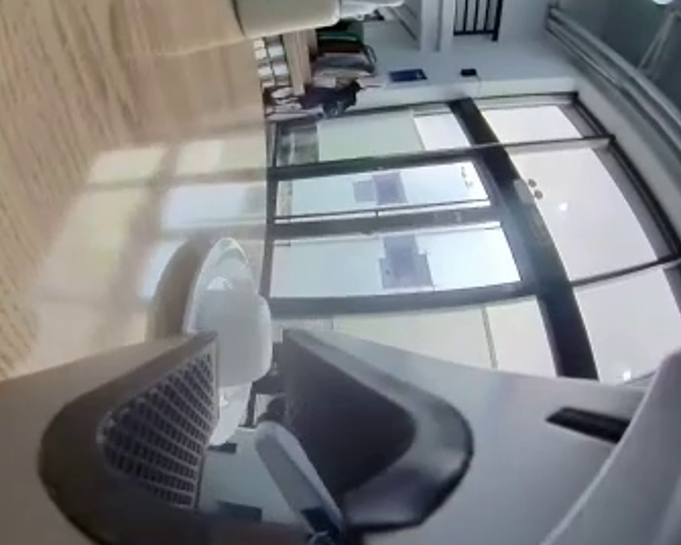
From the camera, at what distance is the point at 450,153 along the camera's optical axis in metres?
3.160

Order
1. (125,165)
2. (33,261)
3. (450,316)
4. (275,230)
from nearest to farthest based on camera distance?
1. (33,261)
2. (125,165)
3. (450,316)
4. (275,230)

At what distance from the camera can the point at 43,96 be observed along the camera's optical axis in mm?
55

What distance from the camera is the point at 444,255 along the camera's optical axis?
2.729 meters

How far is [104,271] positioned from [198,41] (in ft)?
0.606

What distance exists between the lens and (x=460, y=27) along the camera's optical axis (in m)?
3.705

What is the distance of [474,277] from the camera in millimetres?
2639

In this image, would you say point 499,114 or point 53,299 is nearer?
point 53,299

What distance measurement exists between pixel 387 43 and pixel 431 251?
3.250 meters

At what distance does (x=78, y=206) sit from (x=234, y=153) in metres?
0.206

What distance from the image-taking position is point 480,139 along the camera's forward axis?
10.642 ft

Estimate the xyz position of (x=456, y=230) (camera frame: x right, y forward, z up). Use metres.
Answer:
(1.052, 2.817, 0.339)

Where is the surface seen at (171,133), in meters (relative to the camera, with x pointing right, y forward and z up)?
(-0.094, 0.143, 0.077)

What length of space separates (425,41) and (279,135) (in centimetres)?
264.4

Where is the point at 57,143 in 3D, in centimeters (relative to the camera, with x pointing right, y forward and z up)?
(-9.1, 6.6, 3.8)

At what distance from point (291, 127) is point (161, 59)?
3.789m

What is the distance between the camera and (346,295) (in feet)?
8.596

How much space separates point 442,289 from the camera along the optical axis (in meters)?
2.611

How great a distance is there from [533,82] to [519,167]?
1449 mm

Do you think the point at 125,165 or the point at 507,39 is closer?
the point at 125,165

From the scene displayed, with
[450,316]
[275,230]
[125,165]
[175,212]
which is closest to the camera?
[125,165]

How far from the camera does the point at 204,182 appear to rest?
194 millimetres

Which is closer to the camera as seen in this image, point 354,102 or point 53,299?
point 53,299
